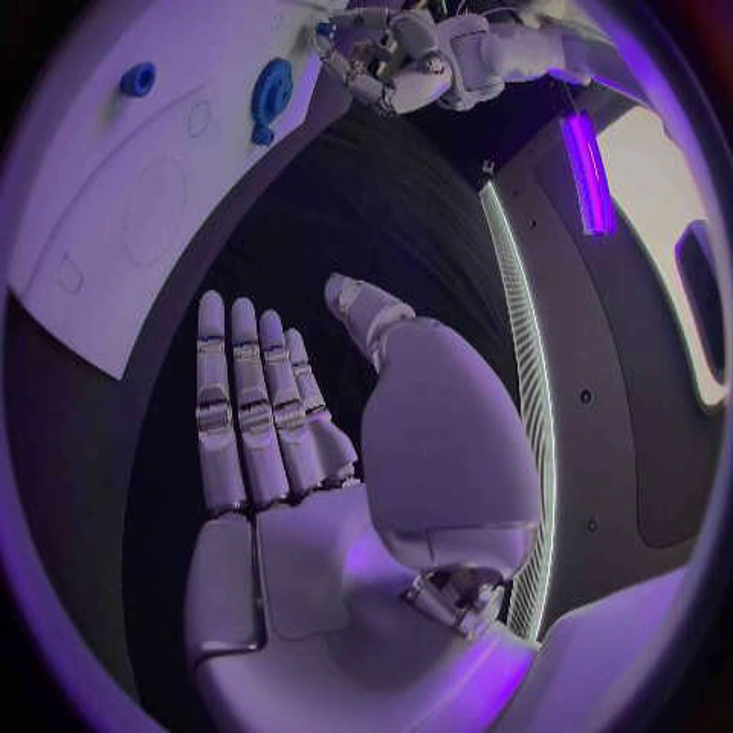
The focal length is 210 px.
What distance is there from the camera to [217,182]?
14.3cm

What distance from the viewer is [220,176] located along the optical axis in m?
0.143

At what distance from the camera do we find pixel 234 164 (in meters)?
0.153
